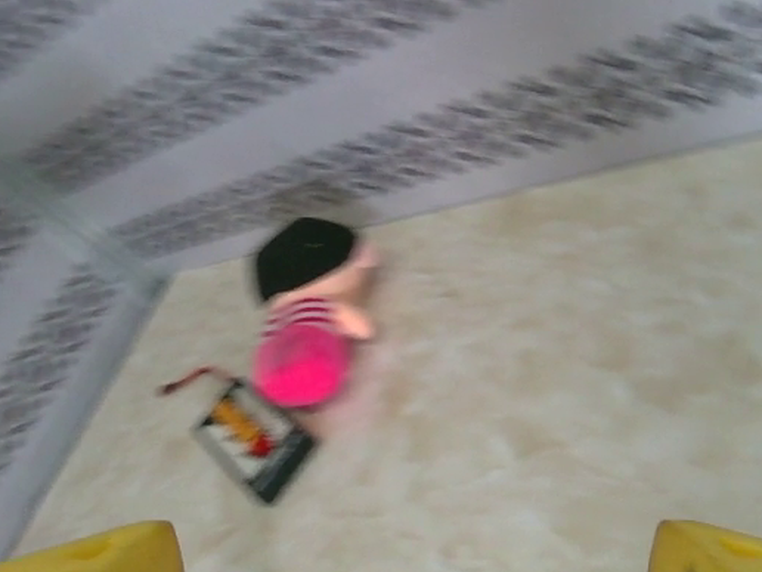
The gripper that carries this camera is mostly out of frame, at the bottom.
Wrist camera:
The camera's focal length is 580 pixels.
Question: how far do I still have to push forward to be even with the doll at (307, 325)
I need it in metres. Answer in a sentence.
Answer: I'd say 0.375 meters.

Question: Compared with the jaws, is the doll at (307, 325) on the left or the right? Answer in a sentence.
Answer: Pretty sure it's left.

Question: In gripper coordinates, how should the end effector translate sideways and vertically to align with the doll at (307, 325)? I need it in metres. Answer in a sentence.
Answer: Go 0.087 meters left and 0.136 meters down.

